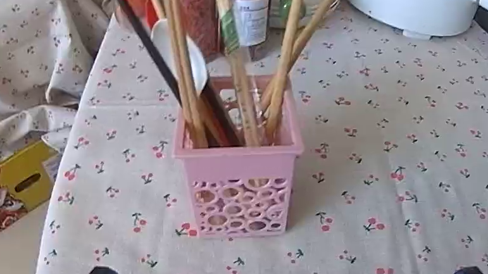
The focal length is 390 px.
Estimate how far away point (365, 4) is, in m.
0.51
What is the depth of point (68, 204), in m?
0.30
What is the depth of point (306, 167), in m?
0.35
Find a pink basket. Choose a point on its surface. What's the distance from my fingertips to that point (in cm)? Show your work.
Where the fingertips would meet: at (283, 262), depth ≈ 13.1 cm
Pink basket: at (239, 187), depth ≈ 25.0 cm
Forward = object depth − fingertip depth = 25.0 − 13.1 = 11.9 cm
Right of the fingertips ≈ -2.9 cm
Down from the fingertips ≈ -1.8 cm
Total distance = √(forward² + right² + down²) = √(11.9² + (-2.9)² + (-1.8)²) = 12.4 cm
